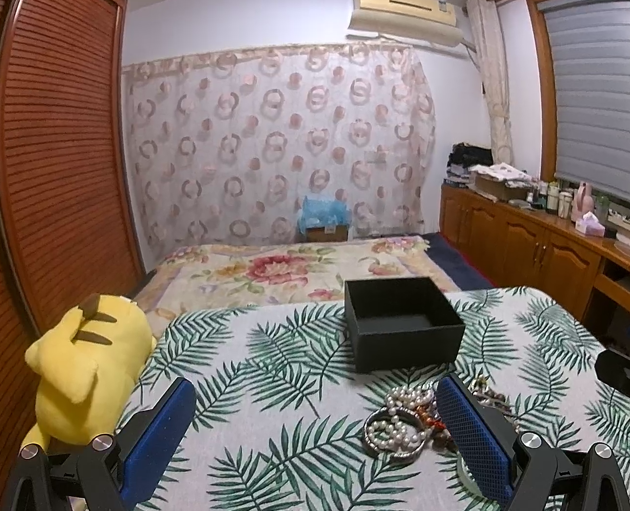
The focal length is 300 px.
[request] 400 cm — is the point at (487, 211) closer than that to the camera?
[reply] yes
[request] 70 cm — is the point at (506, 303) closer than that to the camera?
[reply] yes
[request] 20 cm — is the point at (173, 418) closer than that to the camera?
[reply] yes
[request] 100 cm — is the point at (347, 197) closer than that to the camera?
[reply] no
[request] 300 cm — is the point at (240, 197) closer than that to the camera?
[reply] yes
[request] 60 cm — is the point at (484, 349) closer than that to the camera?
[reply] yes
